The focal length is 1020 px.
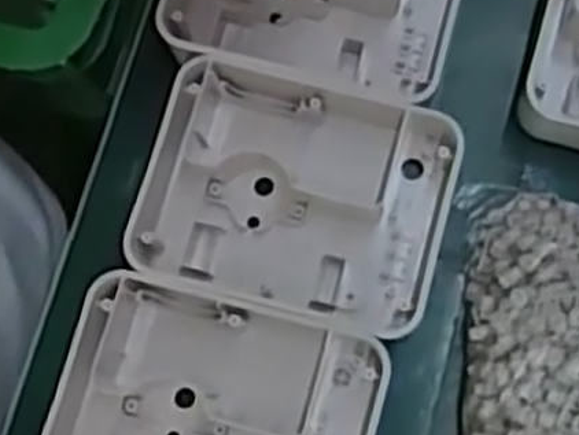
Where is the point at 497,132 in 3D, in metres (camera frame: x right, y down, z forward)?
(0.097, -0.039, 0.467)

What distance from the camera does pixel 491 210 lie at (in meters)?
0.461

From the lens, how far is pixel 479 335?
429 mm

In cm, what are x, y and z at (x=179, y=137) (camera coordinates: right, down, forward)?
(-4.8, -3.5, 45.5)

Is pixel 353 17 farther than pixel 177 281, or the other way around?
pixel 353 17

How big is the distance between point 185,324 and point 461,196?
0.138 meters

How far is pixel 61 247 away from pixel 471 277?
0.194 meters

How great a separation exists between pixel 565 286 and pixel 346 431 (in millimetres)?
117

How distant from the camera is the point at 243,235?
1.527 ft

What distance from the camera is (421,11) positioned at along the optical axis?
482 millimetres

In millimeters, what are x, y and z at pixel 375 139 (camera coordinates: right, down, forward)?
(40, -36, 468)

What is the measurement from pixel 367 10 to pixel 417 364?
167 mm

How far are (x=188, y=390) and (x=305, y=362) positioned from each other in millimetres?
52

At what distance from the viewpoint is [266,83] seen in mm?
446

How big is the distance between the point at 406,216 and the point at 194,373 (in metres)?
0.117

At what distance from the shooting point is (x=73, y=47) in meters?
0.415

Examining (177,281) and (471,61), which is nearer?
(177,281)

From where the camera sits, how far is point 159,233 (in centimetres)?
44.8

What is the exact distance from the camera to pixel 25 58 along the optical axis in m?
0.411

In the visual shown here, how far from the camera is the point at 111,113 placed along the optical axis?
514 millimetres
